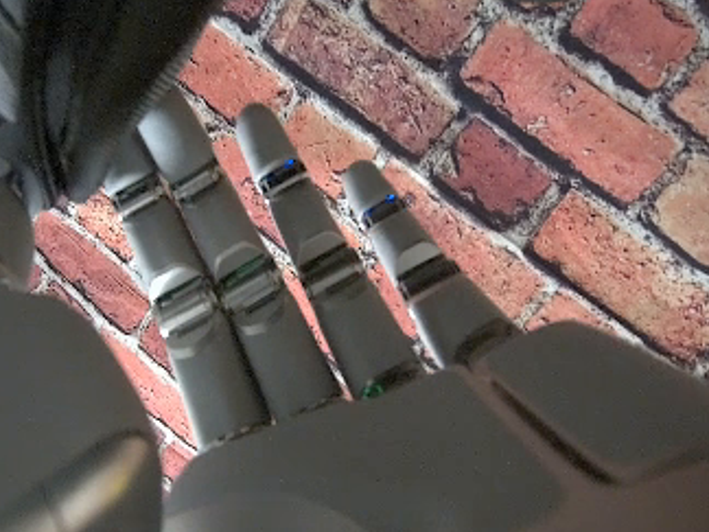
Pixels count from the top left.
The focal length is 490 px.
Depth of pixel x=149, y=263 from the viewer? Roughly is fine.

11 centimeters

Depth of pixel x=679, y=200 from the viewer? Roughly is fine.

48 centimeters

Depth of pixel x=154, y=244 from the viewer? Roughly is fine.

12 centimeters

